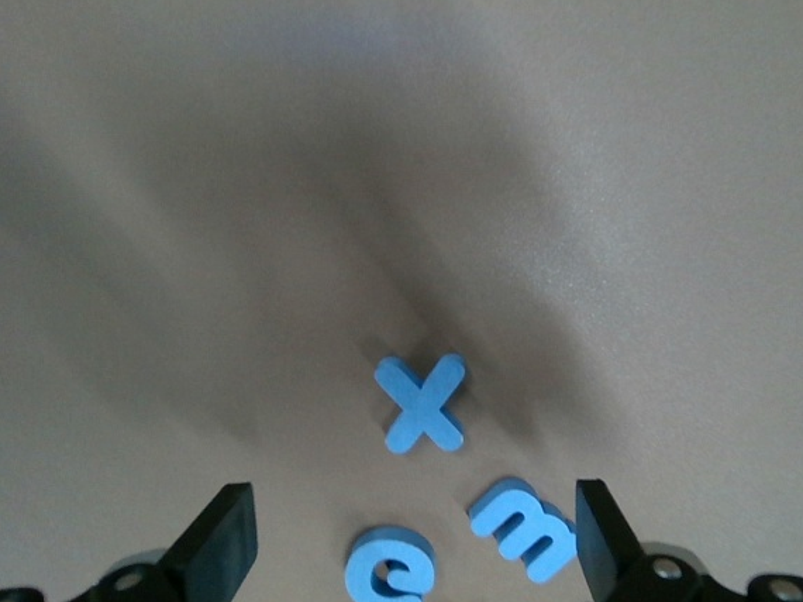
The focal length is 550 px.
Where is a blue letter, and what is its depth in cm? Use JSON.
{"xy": [400, 549], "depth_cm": 18.7}
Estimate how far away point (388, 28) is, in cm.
15.5
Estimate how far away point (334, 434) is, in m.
0.18
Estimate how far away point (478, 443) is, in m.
0.18
